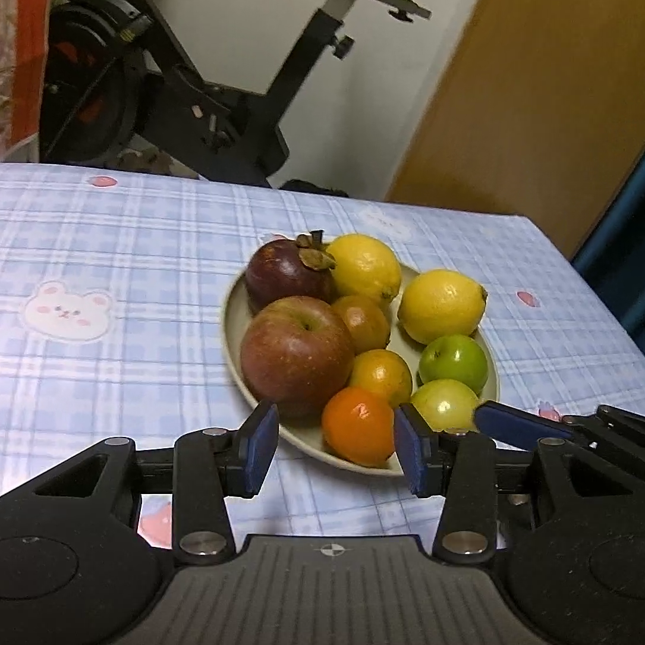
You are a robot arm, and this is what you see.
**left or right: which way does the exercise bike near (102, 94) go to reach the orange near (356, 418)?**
right

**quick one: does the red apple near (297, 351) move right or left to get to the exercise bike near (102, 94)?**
left

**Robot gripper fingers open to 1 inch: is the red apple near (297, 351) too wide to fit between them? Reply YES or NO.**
YES

